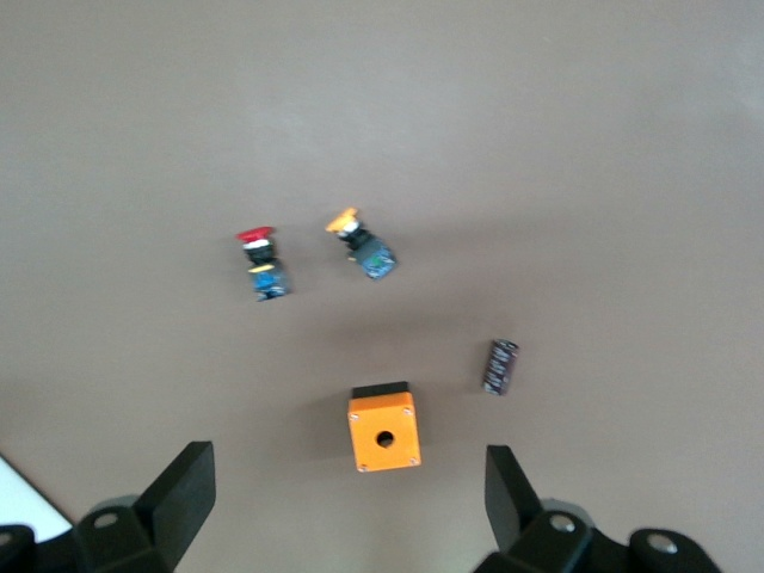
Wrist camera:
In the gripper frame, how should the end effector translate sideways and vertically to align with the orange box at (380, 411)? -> right 0.009m; down 0.120m
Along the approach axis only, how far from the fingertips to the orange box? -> 0.346m
